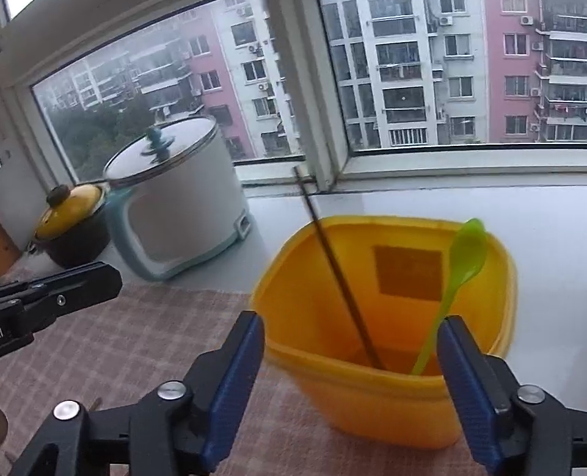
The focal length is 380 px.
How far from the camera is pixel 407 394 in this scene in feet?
0.493

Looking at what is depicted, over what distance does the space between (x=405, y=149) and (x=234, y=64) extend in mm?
295

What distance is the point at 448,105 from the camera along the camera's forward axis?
0.473 meters

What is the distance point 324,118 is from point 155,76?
12.58 inches

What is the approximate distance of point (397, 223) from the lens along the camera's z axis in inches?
9.39

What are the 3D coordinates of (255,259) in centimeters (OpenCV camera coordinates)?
(-4.9, 2.7, 47.7)

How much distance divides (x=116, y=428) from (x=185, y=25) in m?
0.583

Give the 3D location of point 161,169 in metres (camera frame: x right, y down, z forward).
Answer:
(-0.153, -0.076, 0.409)

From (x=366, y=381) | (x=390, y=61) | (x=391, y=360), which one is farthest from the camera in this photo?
(x=390, y=61)

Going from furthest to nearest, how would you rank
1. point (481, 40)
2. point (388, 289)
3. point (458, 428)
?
1. point (481, 40)
2. point (388, 289)
3. point (458, 428)

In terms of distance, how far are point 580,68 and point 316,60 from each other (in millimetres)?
371

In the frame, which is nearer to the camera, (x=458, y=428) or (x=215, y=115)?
(x=458, y=428)

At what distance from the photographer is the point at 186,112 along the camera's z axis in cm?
61.6

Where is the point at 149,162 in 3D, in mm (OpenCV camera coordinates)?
(-177, -89, 428)

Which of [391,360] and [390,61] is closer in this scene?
[391,360]

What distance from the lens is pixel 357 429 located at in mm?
247

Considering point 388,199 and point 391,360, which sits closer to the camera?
point 391,360

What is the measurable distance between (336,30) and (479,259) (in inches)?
15.25

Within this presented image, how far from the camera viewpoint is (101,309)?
18.76 inches

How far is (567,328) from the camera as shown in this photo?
0.270 m

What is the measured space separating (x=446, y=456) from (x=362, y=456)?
0.064m

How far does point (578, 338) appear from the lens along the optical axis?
0.257 metres

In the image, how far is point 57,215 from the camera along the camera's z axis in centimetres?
54.8
